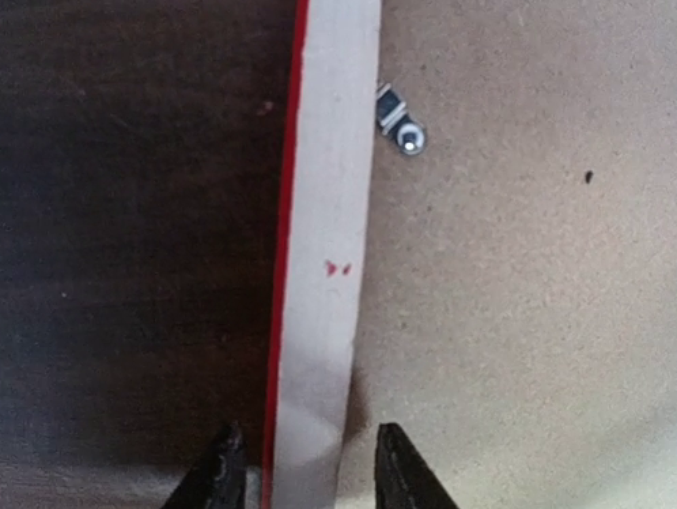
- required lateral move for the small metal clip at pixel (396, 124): Right.
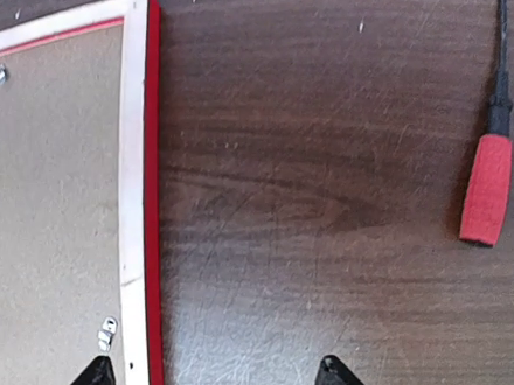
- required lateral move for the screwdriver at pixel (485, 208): Right.
